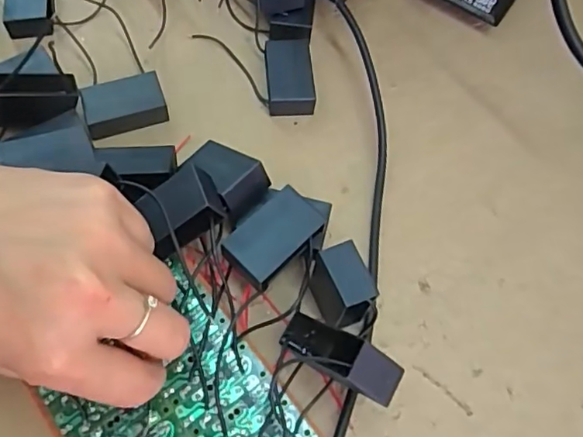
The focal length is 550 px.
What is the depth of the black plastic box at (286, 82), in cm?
35.2
